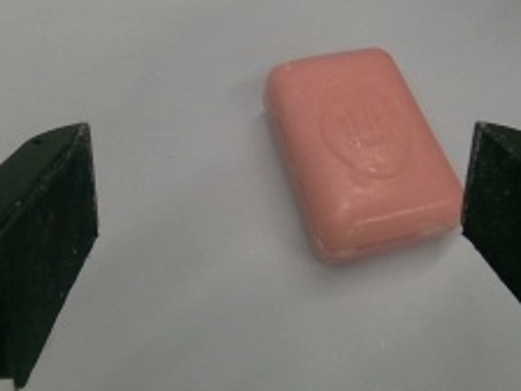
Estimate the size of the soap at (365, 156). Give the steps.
Real size ~ 7.7 cm
Edges: (329, 54), (397, 247)
Size in pixels = sqrt((397 - 329)**2 + (247 - 54)**2) = 205 px
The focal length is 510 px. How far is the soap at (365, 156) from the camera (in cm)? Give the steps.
Depth = focal length * real size / size in pixels = 510 * 7.7 / 205 = 19.2 cm
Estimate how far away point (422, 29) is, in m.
0.248
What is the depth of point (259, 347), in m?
0.166
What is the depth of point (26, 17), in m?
0.245
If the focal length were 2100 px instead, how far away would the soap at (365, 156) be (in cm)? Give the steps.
Depth = focal length * real size / size in pixels = 2100 * 7.7 / 205 = 78.9 cm
